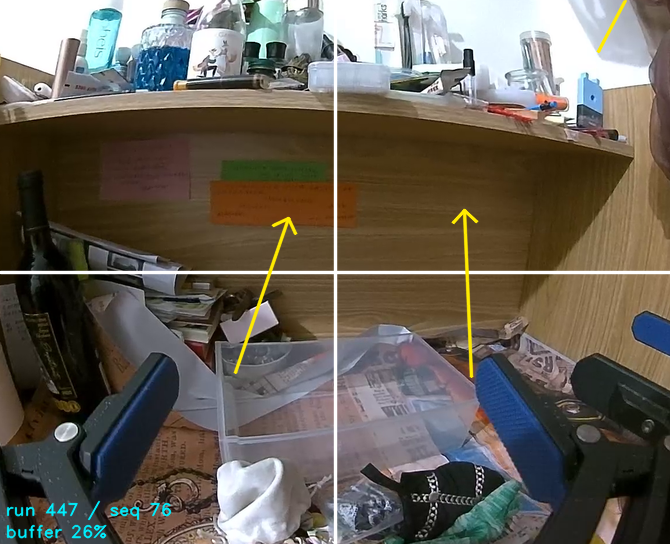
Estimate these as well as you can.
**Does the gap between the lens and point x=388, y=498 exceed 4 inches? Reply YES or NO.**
YES

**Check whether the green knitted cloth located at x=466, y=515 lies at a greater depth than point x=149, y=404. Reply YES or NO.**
YES

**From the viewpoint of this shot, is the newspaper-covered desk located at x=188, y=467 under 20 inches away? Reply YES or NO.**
YES

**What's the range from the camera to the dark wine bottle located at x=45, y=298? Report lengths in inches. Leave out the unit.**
9.7

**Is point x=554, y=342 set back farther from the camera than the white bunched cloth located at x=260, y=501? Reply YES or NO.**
YES

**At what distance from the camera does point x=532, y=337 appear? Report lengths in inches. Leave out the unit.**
21.5

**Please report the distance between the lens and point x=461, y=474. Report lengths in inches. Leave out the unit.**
9.0

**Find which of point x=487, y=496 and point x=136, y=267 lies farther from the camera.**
point x=136, y=267

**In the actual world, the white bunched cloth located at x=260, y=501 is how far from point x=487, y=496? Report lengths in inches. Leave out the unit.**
6.2

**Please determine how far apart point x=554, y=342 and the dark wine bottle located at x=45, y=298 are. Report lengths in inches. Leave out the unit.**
26.2

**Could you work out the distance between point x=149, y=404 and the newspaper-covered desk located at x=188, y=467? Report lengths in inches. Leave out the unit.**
10.8

